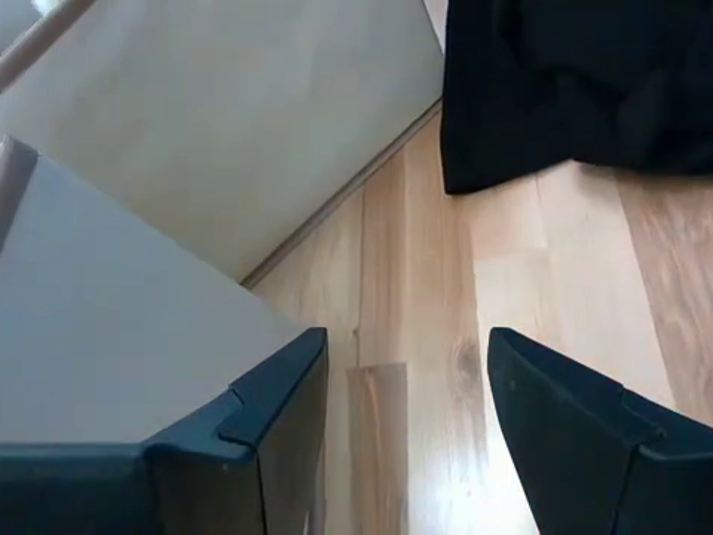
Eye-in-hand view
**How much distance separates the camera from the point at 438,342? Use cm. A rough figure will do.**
28 centimetres

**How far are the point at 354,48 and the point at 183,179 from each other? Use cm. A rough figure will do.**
13 centimetres

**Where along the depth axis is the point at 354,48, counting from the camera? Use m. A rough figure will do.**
0.29 metres

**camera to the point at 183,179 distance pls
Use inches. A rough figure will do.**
10 inches

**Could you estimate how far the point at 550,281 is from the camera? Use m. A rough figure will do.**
0.27 metres

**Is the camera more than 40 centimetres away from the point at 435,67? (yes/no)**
no

